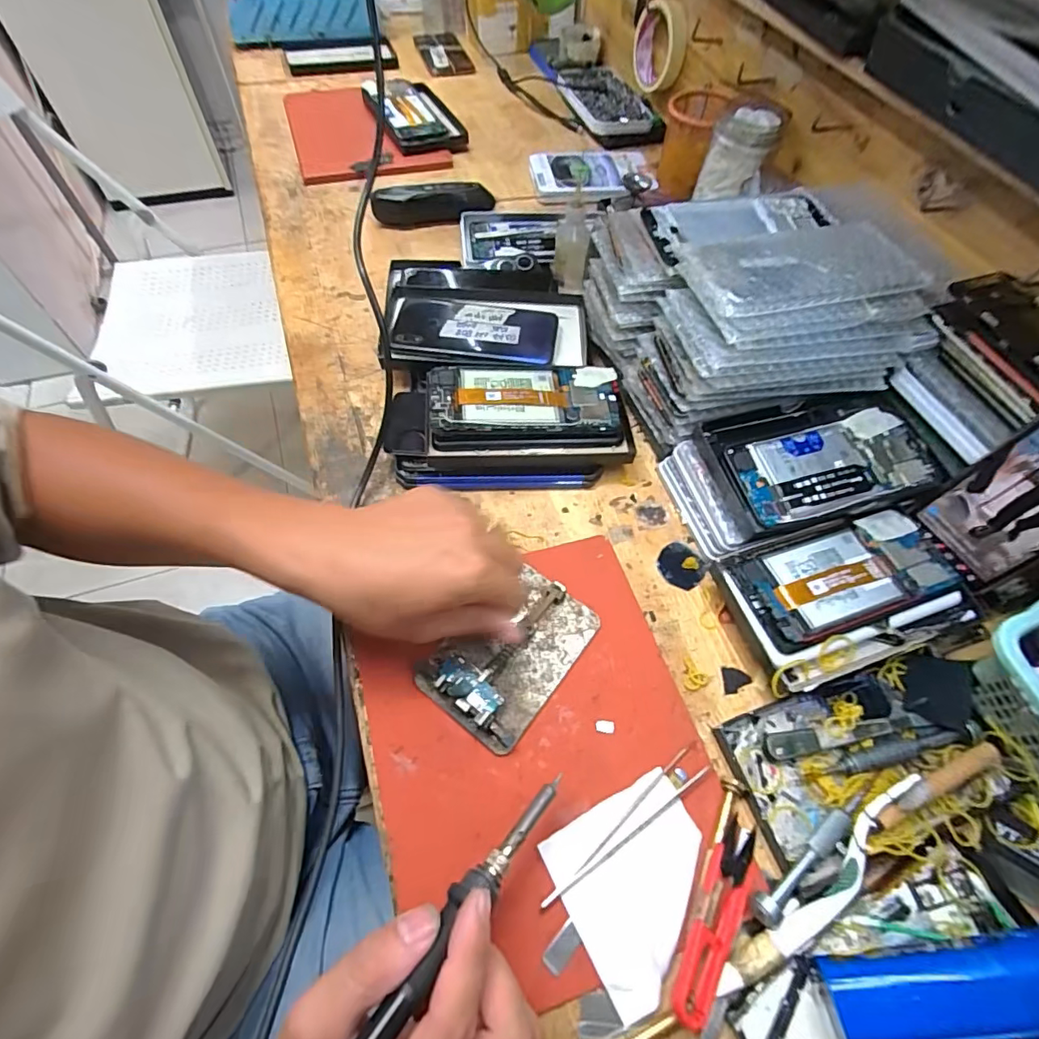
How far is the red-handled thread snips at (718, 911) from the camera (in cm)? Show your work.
Edge pixels: (744, 829), (683, 1028)
Physical span parallel to the image plane ≈ 11.4 cm
Apparent span = √((744 − 683)² + (1028 − 829)²) = 208 px
Focal length ≈ 520 px
Distance = focal length × physical span / apparent span = 520 × 11.4 / 208 = 28.5 cm
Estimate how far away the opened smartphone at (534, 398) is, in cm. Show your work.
Edge pixels: (429, 398), (616, 398)
Physical span parallel to the image plane ≈ 16.2 cm
Apparent span = 616 − 429 = 187 px
Distance = focal length × physical span / apparent span = 520 × 16.2 / 187 = 45.0 cm
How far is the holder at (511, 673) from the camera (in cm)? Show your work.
Edge pixels: (565, 586), (451, 717)
Physical span parallel to the image plane ≈ 11.9 cm
Apparent span = √((565 − 451)² + (717 − 586)²) = 174 px
Distance = focal length × physical span / apparent span = 520 × 11.9 / 174 = 35.6 cm
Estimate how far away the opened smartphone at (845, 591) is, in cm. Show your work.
Edge pixels: (752, 614), (942, 546)
Physical span parallel to the image plane ≈ 14.7 cm
Apparent span = √((942 − 752)² + (614 − 546)²) = 202 px
Distance = focal length × physical span / apparent span = 520 × 14.7 / 202 = 37.8 cm
